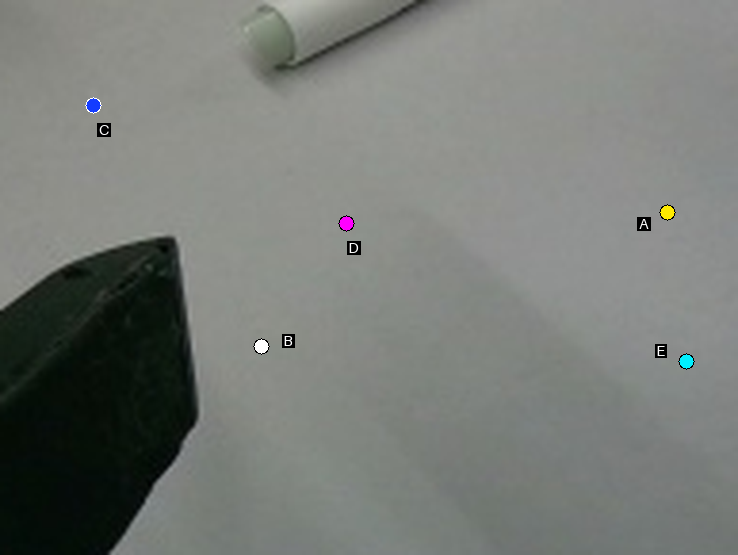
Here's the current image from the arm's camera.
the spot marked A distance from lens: 12.7 centimeters
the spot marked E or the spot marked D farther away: the spot marked D
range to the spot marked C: 16.8 centimeters
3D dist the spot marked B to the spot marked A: 6.8 centimeters
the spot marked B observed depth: 13.7 centimeters
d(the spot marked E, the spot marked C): 12.0 centimeters
